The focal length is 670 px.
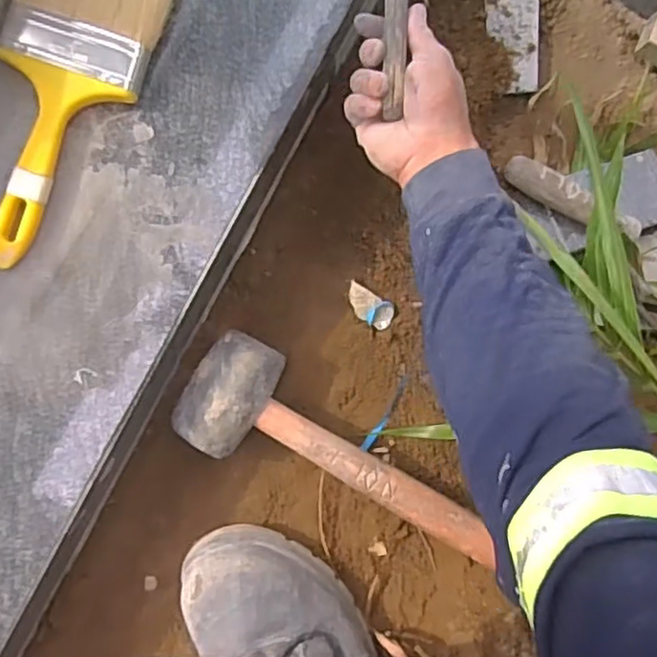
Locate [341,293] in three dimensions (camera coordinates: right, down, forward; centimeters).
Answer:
(1.2, -3.2, 60.3)

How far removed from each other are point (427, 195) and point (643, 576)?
285 millimetres

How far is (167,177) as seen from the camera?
0.50 metres

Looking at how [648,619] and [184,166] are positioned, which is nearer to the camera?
[648,619]

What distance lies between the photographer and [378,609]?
1.861ft

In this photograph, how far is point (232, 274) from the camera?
0.60 metres

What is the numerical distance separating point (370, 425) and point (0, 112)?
1.236ft

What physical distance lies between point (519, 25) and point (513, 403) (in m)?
0.41

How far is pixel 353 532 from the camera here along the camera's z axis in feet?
1.92

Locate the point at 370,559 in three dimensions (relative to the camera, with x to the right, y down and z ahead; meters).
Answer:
(0.036, 0.196, 0.576)

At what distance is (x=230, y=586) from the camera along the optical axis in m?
0.52

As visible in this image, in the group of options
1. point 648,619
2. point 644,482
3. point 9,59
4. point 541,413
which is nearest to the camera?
point 648,619

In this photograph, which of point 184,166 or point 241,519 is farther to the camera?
point 241,519

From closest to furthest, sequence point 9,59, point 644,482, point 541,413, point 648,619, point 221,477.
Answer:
point 648,619, point 644,482, point 541,413, point 9,59, point 221,477

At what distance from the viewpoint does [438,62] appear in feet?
1.52

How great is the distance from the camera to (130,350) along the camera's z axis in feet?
1.62

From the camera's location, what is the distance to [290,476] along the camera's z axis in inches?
23.32

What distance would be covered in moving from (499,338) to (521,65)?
34.5 cm

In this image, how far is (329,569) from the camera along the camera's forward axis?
565mm

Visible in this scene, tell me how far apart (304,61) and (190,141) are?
10.5cm

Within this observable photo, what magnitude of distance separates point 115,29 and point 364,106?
18.3 cm

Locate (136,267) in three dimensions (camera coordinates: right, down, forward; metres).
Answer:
(-0.139, -0.044, 0.495)
